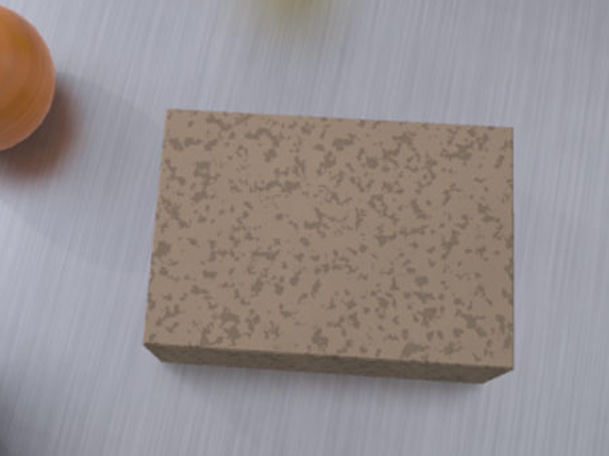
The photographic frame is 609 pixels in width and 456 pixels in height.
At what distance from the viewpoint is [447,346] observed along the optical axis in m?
0.369

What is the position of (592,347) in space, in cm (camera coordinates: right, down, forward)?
(12.3, 5.1, 43.2)

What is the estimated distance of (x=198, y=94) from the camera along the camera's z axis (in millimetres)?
456

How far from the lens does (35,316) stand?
1.410 feet

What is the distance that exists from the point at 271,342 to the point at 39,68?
156 mm

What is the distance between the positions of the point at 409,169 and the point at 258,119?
0.205ft

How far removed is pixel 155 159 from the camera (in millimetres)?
448

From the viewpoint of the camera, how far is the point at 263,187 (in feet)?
1.252

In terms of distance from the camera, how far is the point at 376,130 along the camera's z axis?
1.274ft

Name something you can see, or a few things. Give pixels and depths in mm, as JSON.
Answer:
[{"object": "box", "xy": [333, 247], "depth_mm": 377}]

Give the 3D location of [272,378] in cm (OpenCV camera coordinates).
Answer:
(-1.4, 6.5, 42.6)

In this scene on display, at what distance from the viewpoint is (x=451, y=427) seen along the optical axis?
0.423 metres

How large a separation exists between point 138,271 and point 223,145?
0.083 m

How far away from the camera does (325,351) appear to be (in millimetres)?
367
